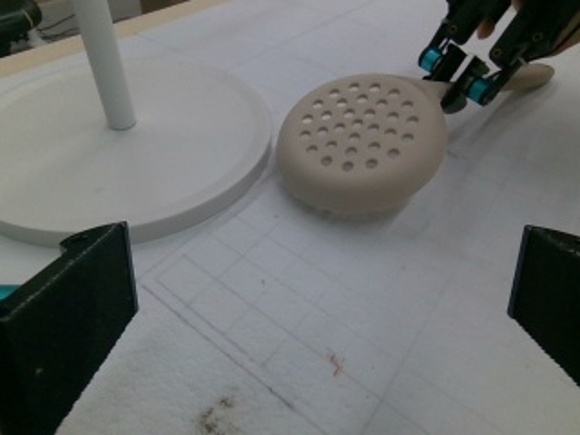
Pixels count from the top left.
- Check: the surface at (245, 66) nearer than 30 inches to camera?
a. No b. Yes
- b
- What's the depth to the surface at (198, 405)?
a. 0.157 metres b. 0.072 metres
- a
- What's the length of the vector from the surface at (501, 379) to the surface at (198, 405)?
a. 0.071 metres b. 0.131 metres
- b
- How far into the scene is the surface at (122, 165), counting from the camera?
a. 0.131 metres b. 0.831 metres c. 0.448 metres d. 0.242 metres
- d
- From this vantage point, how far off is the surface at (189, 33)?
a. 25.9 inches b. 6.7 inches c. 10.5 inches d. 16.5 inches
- d
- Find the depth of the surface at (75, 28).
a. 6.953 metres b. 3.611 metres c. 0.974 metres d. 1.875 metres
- d
